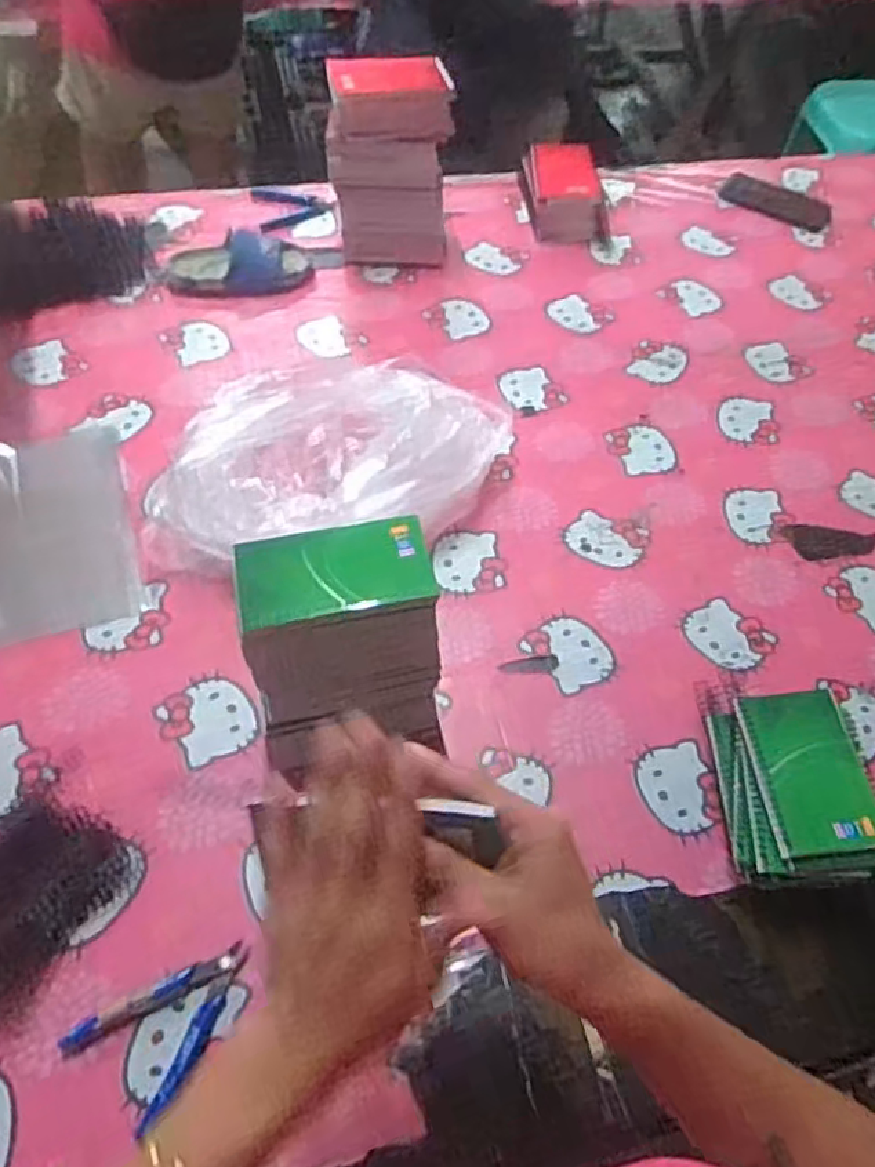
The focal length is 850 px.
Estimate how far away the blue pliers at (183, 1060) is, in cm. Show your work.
Edges: (240, 943), (137, 1140)
Actual span across the line of sight ≈ 15.3 cm
Apparent span = √((240 - 137)² + (1140 - 943)²) = 222 px
Depth = focal length × actual span / apparent span = 850 × 15.3 / 222 = 58.6 cm
